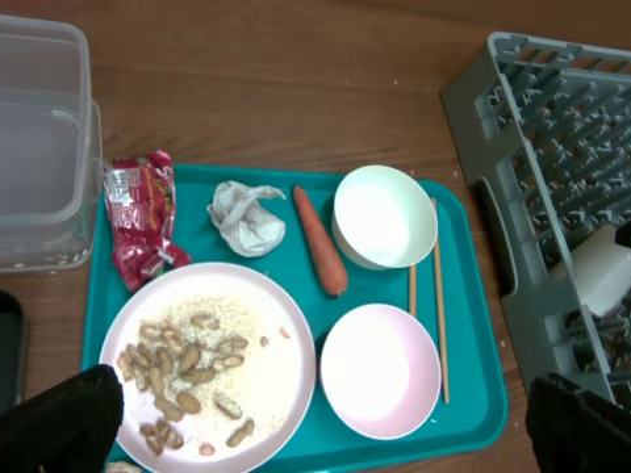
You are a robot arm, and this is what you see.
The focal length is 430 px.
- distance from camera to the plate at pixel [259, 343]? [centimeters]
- That's 40.9 cm.
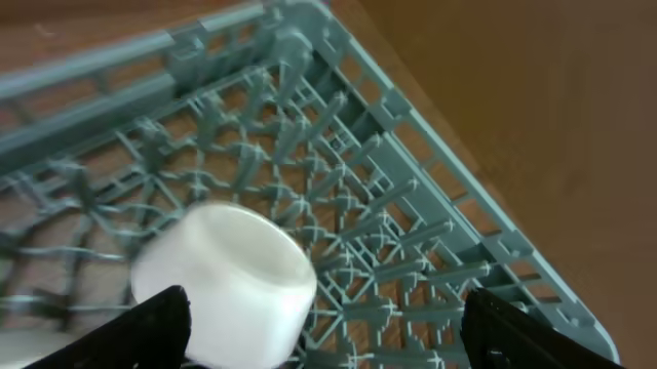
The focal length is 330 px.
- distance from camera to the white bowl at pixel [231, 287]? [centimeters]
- That's 17.8 cm.
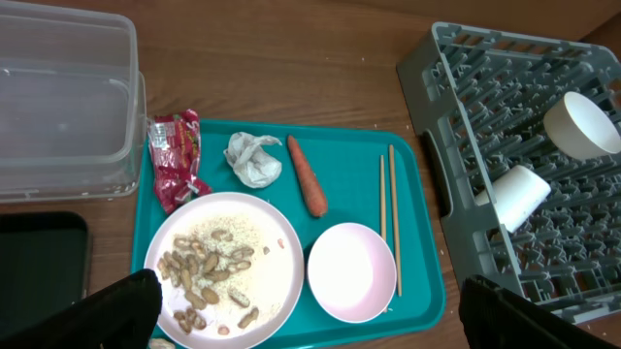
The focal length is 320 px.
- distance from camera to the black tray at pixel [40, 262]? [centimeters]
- That's 34.0 cm.
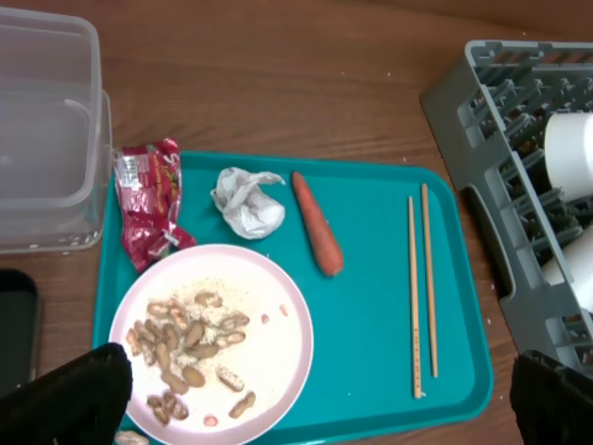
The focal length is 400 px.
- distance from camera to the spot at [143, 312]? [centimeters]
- That's 38.4 cm.
